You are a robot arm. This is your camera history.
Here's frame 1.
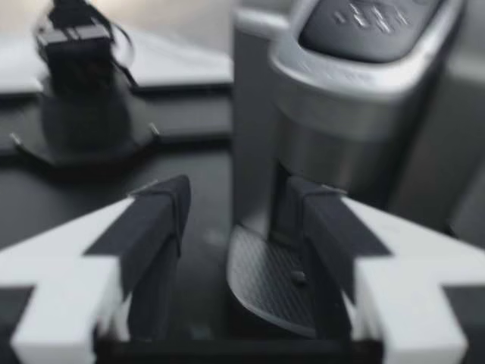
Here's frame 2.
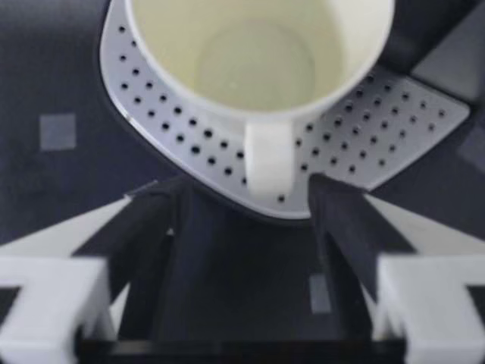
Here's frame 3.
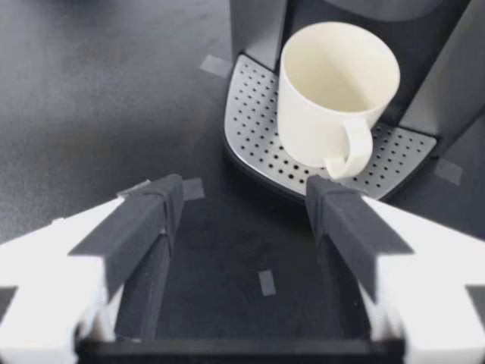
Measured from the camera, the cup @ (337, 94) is 0.39m away.
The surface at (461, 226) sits 0.40m from the camera.
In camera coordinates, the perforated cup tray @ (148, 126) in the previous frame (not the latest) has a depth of 0.23m.
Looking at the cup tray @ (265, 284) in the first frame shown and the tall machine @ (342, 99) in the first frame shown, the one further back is the cup tray.
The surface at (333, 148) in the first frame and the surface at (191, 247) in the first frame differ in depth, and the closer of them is the surface at (333, 148) in the first frame.
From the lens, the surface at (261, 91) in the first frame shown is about 0.43m away.
